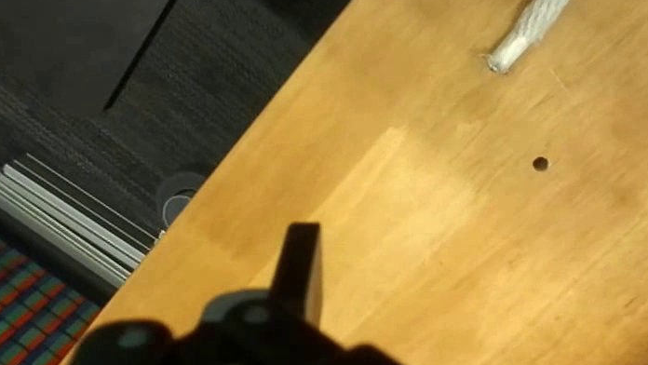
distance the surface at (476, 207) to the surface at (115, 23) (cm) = 25.5
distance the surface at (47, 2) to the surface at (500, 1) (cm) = 28.2
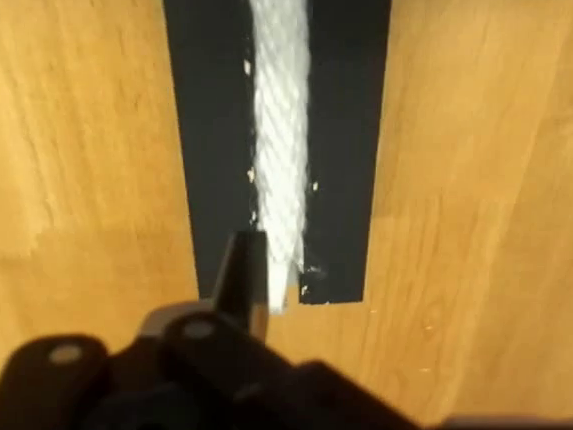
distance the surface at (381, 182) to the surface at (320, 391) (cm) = 25.3
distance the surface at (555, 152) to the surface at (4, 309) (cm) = 28.7
